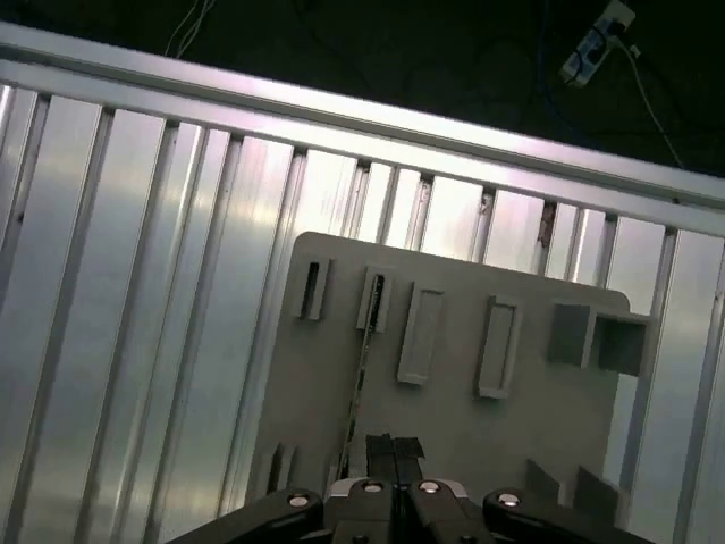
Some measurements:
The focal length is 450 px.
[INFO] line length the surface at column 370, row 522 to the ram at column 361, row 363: 16.0 cm
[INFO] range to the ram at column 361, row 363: 25.6 cm
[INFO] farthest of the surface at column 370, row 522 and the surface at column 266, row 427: The surface at column 266, row 427
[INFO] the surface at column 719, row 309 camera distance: 28.6 cm
